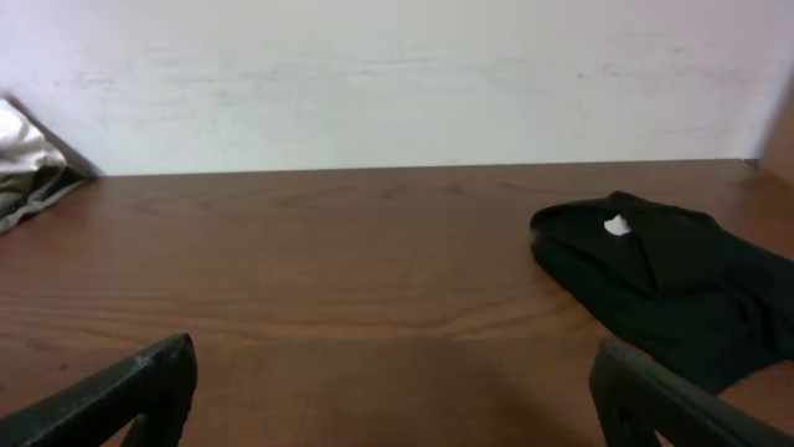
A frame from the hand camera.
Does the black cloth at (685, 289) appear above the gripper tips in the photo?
yes
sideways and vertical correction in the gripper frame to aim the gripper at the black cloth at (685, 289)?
21.1 cm right / 9.4 cm down
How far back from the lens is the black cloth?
about 29.0 cm
